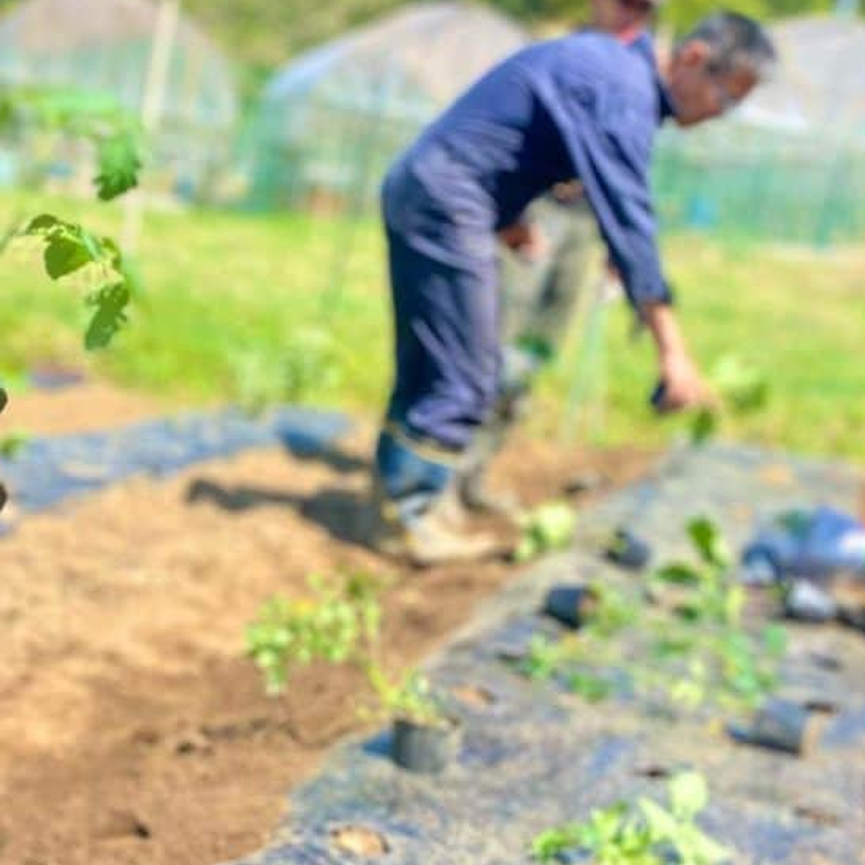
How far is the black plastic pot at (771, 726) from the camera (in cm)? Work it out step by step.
Edges: (729, 725), (809, 743)
Real size ≈ 17.4 cm
Size in the image = √((809 - 729)² + (743 - 725)²) = 82 px
Focal length ≈ 1470 px
Distance from the camera = focal length × real size / size in the image = 1470 × 17.4 / 82 = 311.9 cm
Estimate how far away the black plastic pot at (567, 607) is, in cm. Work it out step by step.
Edges: (541, 607), (597, 607)
Real size ≈ 14.2 cm
Size in the image = 597 - 541 = 56 px
Distance from the camera = focal length × real size / size in the image = 1470 × 14.2 / 56 = 372.8 cm
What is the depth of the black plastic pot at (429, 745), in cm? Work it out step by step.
Edges: (389, 744), (460, 744)
Real size ≈ 12.8 cm
Size in the image = 460 - 389 = 71 px
Distance from the camera = focal length × real size / size in the image = 1470 × 12.8 / 71 = 265.0 cm
